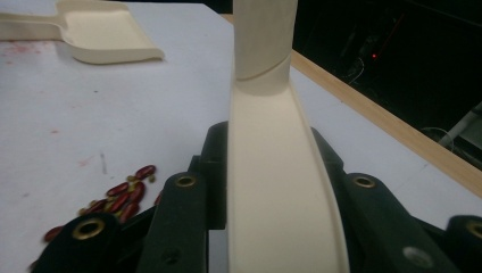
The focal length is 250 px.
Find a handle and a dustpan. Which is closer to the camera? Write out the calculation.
Handle: pixel (22, 26), depth ~ 27.7 cm
Dustpan: pixel (94, 25), depth ~ 35.0 cm
Depths: 27.7 < 35.0
Closer to the camera: handle
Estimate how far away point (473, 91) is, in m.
1.221
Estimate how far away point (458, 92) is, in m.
1.274
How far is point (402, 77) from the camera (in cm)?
154.6
